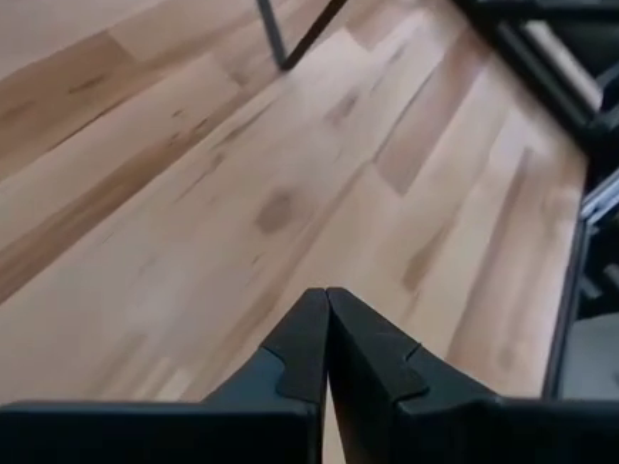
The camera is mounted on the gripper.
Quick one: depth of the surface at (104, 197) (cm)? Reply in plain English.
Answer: Roughly 23.6 cm.
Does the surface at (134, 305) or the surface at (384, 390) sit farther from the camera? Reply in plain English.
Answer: The surface at (134, 305) is deeper.
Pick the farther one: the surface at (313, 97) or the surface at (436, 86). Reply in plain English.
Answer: The surface at (436, 86) is further.
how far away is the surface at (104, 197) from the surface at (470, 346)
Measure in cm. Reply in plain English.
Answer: approx 27.1 cm
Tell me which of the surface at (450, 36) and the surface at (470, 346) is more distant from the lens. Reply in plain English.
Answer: The surface at (450, 36) is the more distant one.
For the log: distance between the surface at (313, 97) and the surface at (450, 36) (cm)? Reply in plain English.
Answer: roughly 24.5 cm
